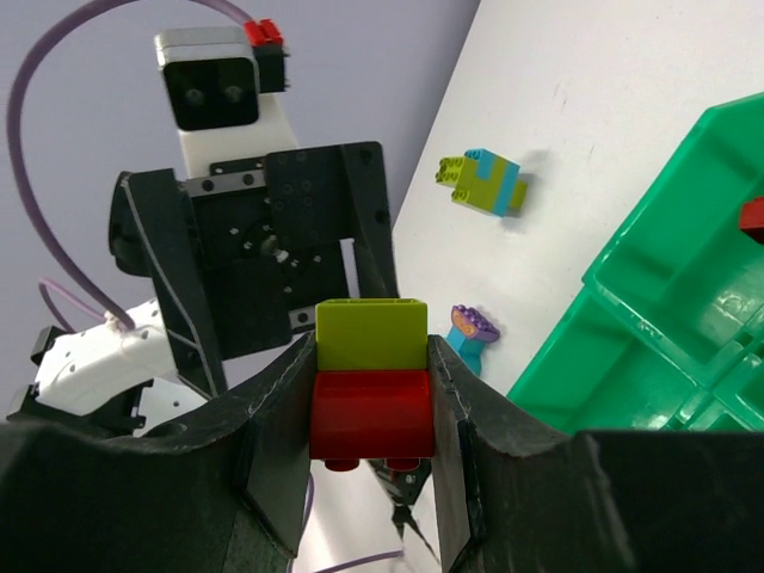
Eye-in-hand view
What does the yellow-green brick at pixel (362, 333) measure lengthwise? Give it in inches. Looks like 1.2 in.
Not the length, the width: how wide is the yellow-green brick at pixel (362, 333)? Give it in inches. About 0.8 in across.
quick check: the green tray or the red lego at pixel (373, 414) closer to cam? The red lego, by the look of it.
